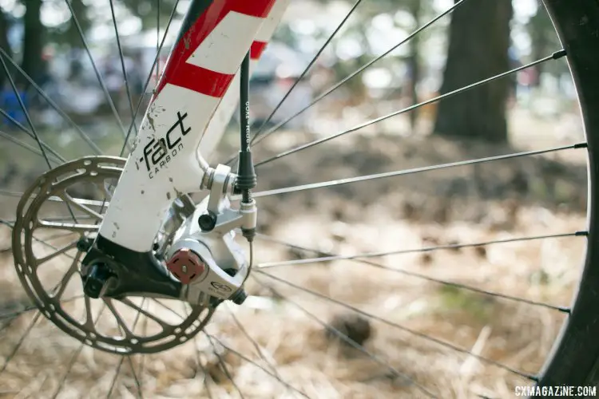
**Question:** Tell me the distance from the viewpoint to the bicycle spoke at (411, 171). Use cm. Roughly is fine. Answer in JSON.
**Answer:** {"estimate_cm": 73}

